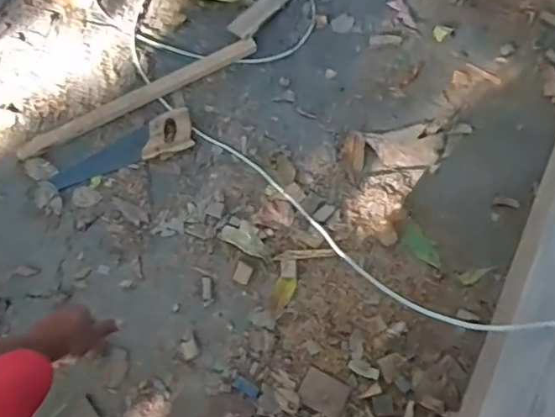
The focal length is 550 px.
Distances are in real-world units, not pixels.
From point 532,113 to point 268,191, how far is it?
30.69 inches

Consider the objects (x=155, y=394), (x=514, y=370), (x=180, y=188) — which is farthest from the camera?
(x=180, y=188)

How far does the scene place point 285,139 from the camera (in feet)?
5.096

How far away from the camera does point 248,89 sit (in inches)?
62.64

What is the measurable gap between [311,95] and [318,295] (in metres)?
0.573

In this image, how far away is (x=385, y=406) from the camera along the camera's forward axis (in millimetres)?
1326

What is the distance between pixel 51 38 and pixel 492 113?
1.292 meters

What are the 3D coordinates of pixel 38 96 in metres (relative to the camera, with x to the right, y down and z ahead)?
(-0.687, -0.321, 1.519)

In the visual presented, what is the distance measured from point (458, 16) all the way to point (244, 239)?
935 millimetres

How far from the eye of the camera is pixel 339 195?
149.6 cm

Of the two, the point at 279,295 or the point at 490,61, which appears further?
the point at 490,61

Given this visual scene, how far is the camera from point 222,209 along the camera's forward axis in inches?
57.92

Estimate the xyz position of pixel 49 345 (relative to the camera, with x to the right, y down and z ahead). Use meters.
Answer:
(-0.275, 0.166, 0.654)

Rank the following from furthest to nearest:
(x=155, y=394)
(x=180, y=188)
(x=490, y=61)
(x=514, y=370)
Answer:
(x=490, y=61), (x=180, y=188), (x=155, y=394), (x=514, y=370)

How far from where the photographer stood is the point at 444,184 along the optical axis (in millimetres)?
1559

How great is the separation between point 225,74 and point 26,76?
579 millimetres

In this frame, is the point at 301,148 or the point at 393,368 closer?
the point at 393,368

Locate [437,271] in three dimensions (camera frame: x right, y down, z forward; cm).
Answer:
(39.8, 15.7, 143.1)

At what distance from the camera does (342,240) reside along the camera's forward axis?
4.803 ft

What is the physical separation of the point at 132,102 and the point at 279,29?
48.8cm

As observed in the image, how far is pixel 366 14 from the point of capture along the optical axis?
164.7cm

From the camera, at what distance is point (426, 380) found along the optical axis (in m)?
1.383

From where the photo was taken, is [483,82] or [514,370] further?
[483,82]
